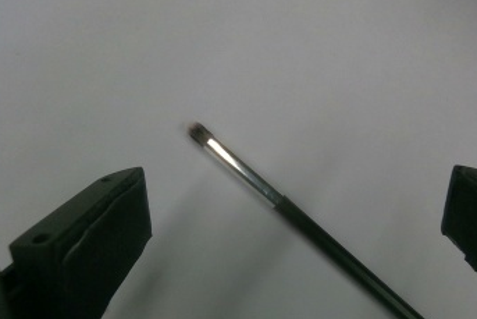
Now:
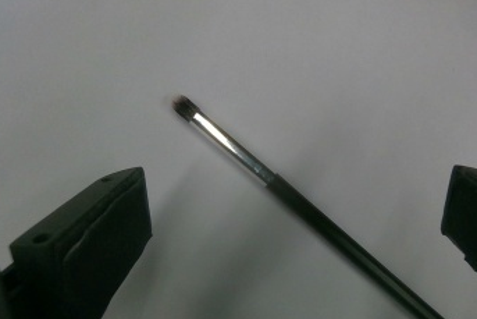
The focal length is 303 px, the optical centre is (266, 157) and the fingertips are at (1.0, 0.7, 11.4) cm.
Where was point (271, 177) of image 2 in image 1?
[279, 199]
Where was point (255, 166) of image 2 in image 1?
[264, 188]
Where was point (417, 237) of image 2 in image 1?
[415, 243]
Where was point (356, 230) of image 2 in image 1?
[356, 243]
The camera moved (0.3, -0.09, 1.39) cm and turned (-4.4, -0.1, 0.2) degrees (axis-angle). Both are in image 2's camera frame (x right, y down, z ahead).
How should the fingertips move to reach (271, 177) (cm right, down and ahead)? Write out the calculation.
In image 1: (279, 199)
Lens distortion: small
With the camera's turn undone = (279, 199) rotated by (4.4, 0.1, -0.2) degrees = (280, 175)
Disparity in x = 280 − 271 = 9 px, too small to triangulate
Depth by eye ≈ 12.9 cm
Right of the camera = (x − centre x) × depth ÷ focal length = (271 − 266) × 12.9 ÷ 303 = 0.2 cm
Down from the camera = (y − centre y) × depth ÷ focal length = (177 − 157) × 12.9 ÷ 303 = 0.9 cm
Offset = (right, down, depth) − fingertips = (0.2, 0.9, 12.9) − (1.0, 0.7, 11.4) = (-0.8, 0.2, 1.5) cm
Is that point where the fingertips would close? maybe
